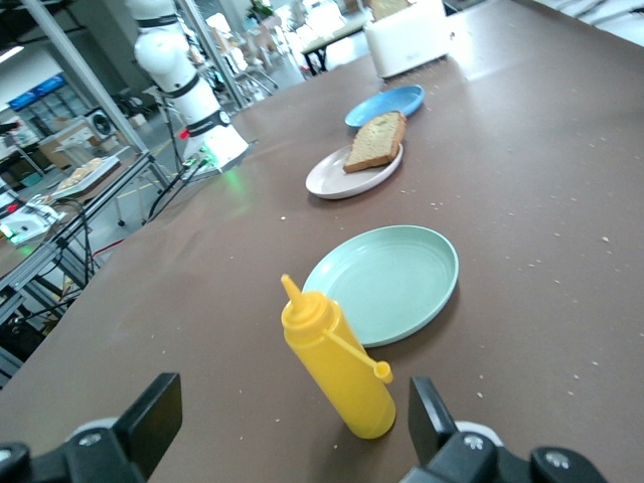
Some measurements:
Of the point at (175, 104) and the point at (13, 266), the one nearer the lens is the point at (175, 104).
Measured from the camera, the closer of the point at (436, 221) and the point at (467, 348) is the point at (467, 348).
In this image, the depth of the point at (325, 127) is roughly 1.092 m.
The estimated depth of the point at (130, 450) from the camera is 0.112 m.
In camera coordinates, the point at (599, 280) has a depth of 0.374 m.
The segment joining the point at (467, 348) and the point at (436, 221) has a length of 0.221 m.
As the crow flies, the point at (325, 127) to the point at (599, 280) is 0.846 m.
